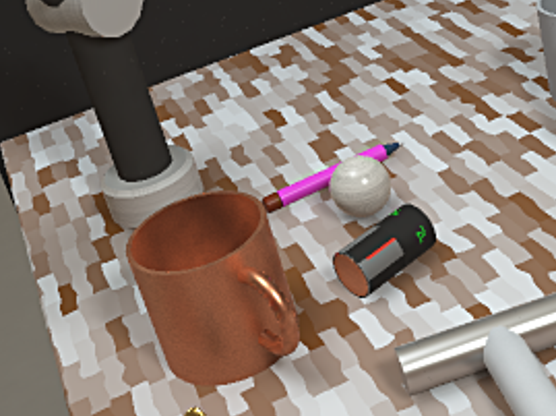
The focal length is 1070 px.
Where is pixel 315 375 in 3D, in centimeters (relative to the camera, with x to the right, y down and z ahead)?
(2.2, 9.6, 62.4)

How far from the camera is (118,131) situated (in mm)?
786

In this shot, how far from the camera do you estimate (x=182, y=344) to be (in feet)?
2.06

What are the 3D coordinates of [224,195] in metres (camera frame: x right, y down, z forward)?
(-0.033, -0.008, 0.664)

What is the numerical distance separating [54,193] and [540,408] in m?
0.51

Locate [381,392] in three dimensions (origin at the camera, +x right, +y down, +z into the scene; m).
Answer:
(0.057, 0.101, 0.598)

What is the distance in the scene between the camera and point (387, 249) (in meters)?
0.66

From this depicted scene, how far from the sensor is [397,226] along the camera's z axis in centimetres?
67.3

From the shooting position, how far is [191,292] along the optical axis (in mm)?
605

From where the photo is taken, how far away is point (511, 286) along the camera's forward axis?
0.65 metres

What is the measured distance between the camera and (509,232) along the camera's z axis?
691mm

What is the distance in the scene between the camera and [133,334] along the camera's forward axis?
70.6cm

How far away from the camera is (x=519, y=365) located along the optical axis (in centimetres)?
54.9
